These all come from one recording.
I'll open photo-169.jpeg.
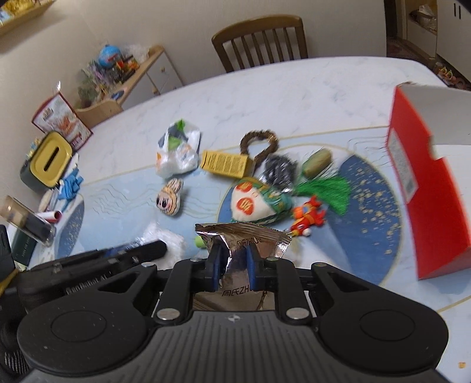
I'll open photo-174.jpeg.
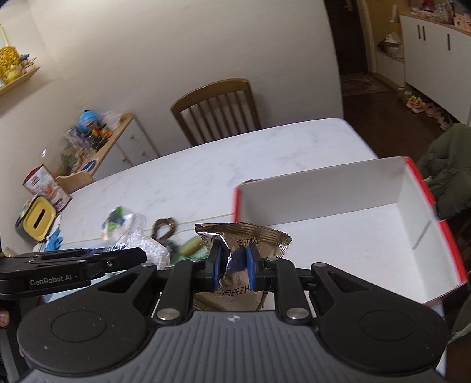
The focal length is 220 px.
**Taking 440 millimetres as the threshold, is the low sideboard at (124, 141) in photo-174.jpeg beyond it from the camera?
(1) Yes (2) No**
1

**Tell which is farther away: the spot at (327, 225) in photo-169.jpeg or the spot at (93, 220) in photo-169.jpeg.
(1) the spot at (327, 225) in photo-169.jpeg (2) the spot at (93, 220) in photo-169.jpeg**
2

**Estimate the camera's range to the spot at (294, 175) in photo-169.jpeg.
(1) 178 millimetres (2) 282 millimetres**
2

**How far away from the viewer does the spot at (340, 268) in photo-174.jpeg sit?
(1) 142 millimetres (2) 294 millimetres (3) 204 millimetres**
2

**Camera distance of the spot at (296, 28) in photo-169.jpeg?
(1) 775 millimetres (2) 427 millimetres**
1

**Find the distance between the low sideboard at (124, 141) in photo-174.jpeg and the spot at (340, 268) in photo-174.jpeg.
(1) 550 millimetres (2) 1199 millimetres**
2

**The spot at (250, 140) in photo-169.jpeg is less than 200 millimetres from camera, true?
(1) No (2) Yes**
1

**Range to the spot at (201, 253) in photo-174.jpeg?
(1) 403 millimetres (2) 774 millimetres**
1

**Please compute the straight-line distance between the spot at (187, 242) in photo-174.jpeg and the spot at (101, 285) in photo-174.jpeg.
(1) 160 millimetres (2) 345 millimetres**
2

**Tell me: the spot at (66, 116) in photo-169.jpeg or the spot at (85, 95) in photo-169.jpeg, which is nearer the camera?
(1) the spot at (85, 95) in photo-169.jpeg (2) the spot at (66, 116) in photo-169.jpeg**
2

